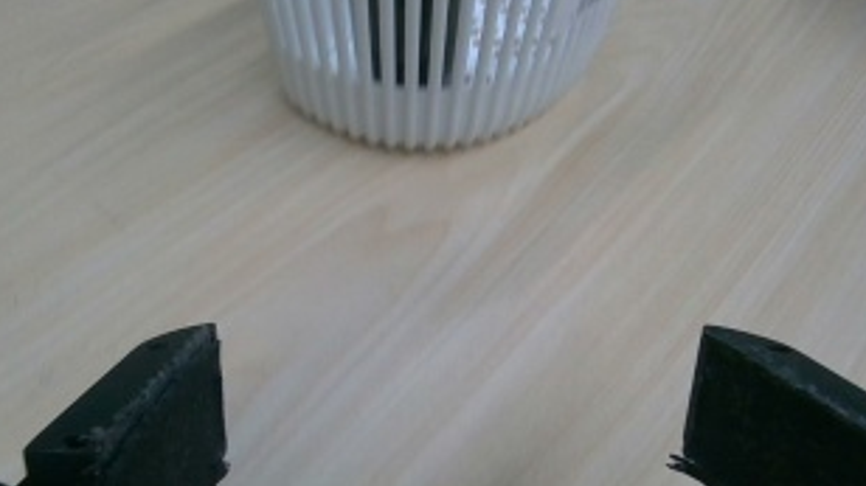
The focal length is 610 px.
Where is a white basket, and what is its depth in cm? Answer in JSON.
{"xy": [482, 43], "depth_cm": 19.1}
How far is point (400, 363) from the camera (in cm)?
18.4
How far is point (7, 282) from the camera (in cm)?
19.9
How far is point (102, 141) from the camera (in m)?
0.236
